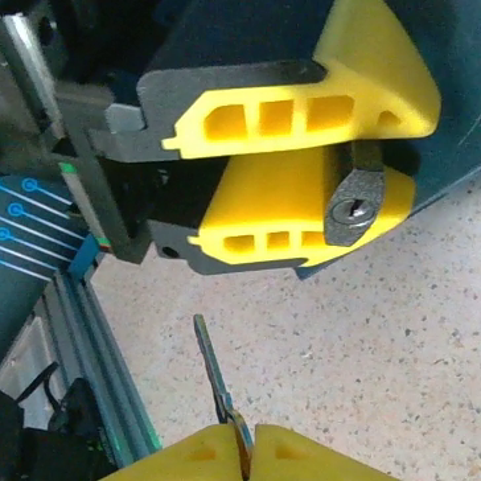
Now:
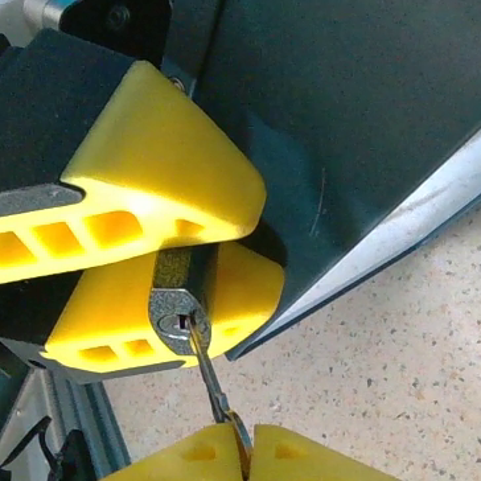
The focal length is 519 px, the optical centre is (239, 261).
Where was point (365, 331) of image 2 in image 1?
[405, 286]
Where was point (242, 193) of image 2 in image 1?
[430, 96]
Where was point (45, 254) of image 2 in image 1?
[256, 132]
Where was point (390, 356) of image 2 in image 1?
[430, 309]
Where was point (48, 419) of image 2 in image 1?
[54, 366]
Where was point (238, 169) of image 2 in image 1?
[422, 78]
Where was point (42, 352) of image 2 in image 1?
[192, 236]
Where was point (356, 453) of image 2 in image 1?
[391, 396]
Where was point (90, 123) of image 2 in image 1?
[317, 17]
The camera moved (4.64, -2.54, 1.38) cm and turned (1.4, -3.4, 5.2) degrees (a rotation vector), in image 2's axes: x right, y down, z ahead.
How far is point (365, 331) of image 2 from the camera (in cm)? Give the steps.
Same point in image 1: (405, 286)
Lens distortion: small
Without the rotation = (405, 286) rotated by (-1.4, 3.4, -5.2) degrees = (442, 282)
Shift in x = 442 - 365 = 77 px
Pixels from centre = 442 - 239 = 203 px
Depth = (focal length * move right - pixels from centre * move ahead) / shift = (519 * 4.64 - 203 * 1.38) / 77 = (2408.16 - 280.14) / 77 = 2128.02 / 77 = 27.6 cm
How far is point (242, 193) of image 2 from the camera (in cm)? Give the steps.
Same point in image 1: (430, 96)
Lens distortion: small
Without the rotation = (430, 96) rotated by (-1.4, 3.4, -5.2) degrees = (448, 88)
Shift in x = 448 - 242 = 206 px
Pixels from centre = 448 - 239 = 209 px
Depth = (focal length * move right - pixels from centre * move ahead) / shift = (519 * 4.64 - 209 * 1.38) / 206 = (2408.16 - 288.42) / 206 = 2119.74 / 206 = 10.3 cm
